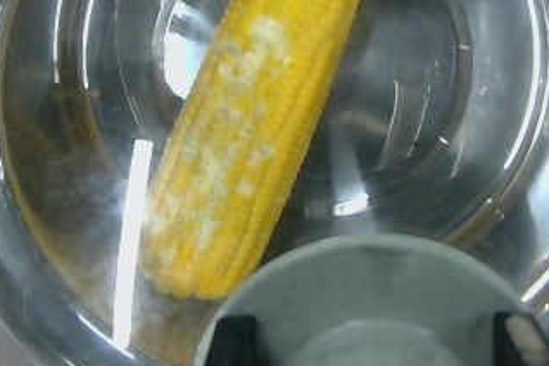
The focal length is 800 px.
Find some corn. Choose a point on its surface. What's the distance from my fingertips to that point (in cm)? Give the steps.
Where the fingertips would meet: pixel (374, 360), depth ≈ 16.0 cm
Corn: pixel (247, 121), depth ≈ 28.5 cm
Ahead = object depth − fingertip depth = 28.5 − 16.0 = 12.5 cm
Right of the fingertips ≈ -3.5 cm
Down from the fingertips ≈ -4.0 cm
Total distance = √(ahead² + right² + down²) = √(12.5² + (-3.5)² + (-4.0)²) = 13.6 cm
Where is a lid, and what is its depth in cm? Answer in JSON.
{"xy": [480, 95], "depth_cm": 28.9}
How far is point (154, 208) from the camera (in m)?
0.290
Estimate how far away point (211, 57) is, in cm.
28.4
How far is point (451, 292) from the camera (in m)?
0.142
